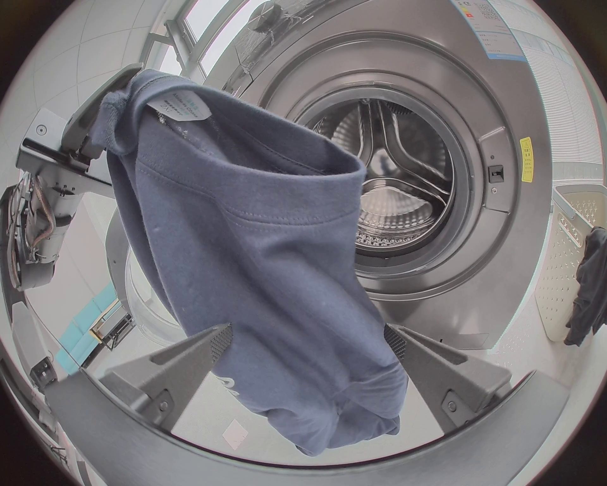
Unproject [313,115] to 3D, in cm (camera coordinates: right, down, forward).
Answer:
(1.3, -18.1, 19.7)

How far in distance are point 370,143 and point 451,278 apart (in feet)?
1.29

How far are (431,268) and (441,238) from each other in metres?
0.06

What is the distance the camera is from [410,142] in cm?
34.7

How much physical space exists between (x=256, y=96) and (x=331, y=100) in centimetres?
13.3

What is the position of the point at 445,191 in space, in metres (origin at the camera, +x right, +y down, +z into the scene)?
(0.404, -0.144, 0.364)

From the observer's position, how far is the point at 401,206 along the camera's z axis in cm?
46.3

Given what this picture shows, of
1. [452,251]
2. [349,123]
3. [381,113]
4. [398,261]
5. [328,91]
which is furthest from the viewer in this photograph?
[349,123]

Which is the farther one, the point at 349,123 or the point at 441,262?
the point at 349,123

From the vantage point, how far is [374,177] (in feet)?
1.51

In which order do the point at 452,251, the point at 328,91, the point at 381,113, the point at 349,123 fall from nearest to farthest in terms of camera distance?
the point at 328,91 → the point at 452,251 → the point at 381,113 → the point at 349,123

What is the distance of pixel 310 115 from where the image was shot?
0.654 ft

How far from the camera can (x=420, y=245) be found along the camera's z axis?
261 millimetres

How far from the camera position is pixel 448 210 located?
21.6 cm

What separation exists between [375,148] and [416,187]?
161 millimetres

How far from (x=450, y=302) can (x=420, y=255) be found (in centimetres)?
12.3

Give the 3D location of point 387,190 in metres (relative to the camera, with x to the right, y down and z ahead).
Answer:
(0.261, -0.161, 0.467)

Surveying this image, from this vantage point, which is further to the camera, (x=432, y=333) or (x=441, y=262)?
(x=432, y=333)

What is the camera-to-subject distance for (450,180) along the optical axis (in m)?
0.34

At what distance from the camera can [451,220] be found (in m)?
0.19

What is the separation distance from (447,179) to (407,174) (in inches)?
4.62

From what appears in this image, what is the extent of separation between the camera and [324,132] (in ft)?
1.48

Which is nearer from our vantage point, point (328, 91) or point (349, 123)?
point (328, 91)
